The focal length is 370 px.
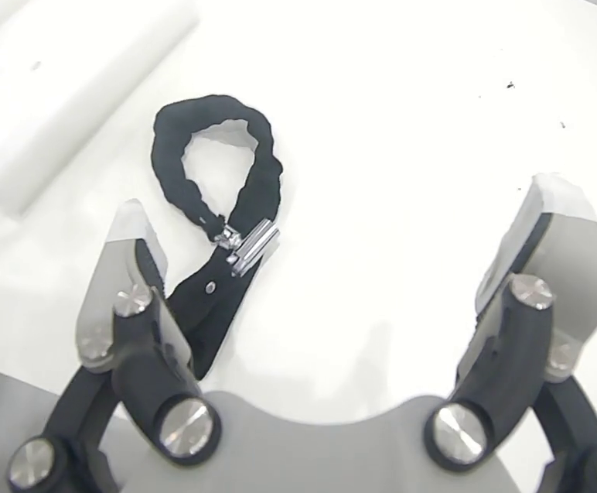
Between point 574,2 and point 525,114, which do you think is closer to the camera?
point 525,114

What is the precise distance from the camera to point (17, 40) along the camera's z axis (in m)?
0.31

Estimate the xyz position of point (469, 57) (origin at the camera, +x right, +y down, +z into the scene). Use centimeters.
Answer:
(19.6, -21.1, 38.3)

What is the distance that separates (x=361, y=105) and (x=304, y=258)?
0.17m

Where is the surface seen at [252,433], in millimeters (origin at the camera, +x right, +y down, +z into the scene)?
(-7, 30, 65)

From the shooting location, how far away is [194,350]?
27.0 cm

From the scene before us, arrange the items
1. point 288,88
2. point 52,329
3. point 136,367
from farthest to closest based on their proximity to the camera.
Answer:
point 288,88 → point 52,329 → point 136,367

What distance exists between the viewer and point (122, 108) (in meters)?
0.32

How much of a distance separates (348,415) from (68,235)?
25.7 centimetres

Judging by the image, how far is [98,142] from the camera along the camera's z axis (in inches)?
12.30

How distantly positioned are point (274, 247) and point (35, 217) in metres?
0.20

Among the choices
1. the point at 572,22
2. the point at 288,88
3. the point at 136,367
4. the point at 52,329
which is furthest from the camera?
the point at 572,22

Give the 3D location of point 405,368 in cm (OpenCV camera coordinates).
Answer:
(8.5, 9.4, 30.2)

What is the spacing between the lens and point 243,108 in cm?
30.5

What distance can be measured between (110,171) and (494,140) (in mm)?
368

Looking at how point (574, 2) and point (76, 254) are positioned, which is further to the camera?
point (574, 2)

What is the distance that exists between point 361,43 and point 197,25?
6.96 inches

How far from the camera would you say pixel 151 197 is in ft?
1.01

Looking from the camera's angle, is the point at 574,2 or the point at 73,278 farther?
the point at 574,2

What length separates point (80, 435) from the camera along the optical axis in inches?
3.11

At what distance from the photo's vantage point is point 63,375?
27.6 cm

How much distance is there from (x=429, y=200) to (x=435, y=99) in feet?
0.38

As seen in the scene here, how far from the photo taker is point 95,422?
3.32 inches
